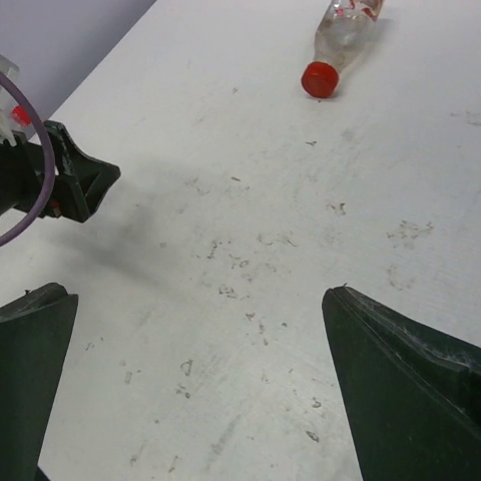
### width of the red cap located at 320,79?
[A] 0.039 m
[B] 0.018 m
A

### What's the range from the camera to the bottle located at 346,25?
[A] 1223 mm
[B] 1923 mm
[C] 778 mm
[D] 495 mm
D

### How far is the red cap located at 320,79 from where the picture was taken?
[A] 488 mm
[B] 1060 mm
A

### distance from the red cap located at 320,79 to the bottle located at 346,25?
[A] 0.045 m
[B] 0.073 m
B

